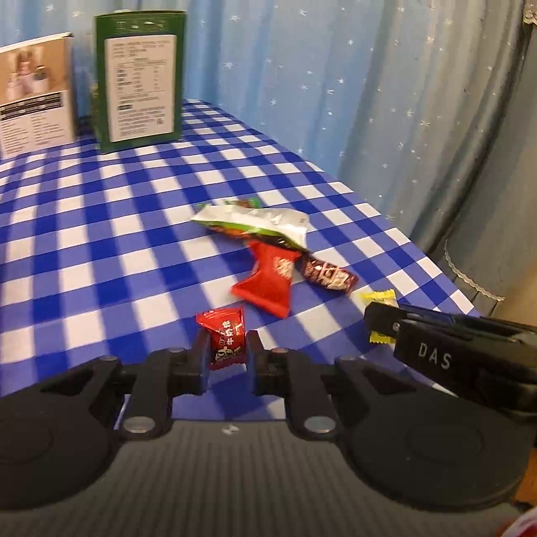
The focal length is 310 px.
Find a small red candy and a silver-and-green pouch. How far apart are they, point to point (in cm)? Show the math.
Small red candy: pixel (224, 338), depth ≈ 14.7 cm
Silver-and-green pouch: pixel (259, 220), depth ≈ 28.2 cm
Offset across the image ≈ 8.1 cm
Depth offset = 28.2 - 14.7 = 13.5 cm
Distance = sqrt(offset across the image^2 + depth offset^2) = sqrt(8.1^2 + 13.5^2) = 15.7 cm
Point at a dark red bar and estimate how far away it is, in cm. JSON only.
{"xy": [327, 274], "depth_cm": 25.0}
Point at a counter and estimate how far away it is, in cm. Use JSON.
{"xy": [81, 247], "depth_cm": 26.3}
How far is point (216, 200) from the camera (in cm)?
33.9
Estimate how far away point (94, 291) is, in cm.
23.0
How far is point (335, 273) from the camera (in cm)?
25.1
